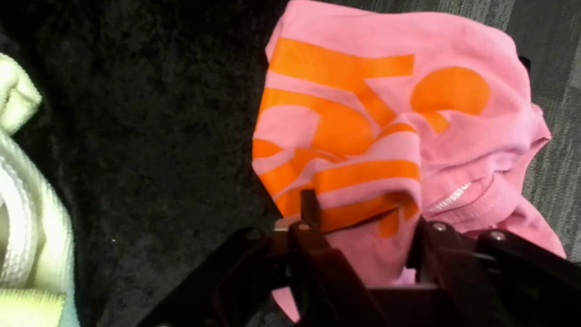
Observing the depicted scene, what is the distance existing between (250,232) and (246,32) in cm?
15.6

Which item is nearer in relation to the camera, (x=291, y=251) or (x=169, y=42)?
(x=291, y=251)

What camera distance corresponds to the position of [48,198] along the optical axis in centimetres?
20.9

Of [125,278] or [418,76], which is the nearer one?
[418,76]

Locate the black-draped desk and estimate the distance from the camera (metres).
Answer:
[136,172], 0.219 metres

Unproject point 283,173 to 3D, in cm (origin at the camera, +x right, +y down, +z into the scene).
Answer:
(-0.4, 0.4, 17.9)

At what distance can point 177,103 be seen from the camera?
222mm

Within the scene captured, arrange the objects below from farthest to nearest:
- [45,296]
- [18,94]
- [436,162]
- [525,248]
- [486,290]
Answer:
[18,94] > [45,296] > [436,162] > [525,248] > [486,290]

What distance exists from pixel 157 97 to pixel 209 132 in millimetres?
42

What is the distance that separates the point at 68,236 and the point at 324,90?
0.598 ft

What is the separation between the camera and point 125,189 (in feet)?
0.717

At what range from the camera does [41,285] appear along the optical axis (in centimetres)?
20.1

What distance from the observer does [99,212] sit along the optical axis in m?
0.217

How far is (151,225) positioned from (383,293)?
0.172 meters

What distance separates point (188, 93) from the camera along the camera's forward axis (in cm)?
22.2

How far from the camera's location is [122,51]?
22.3 cm

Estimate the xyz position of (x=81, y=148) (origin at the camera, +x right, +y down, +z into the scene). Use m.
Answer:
(-0.138, -0.012, 0.219)

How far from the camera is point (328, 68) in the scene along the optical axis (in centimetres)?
18.4
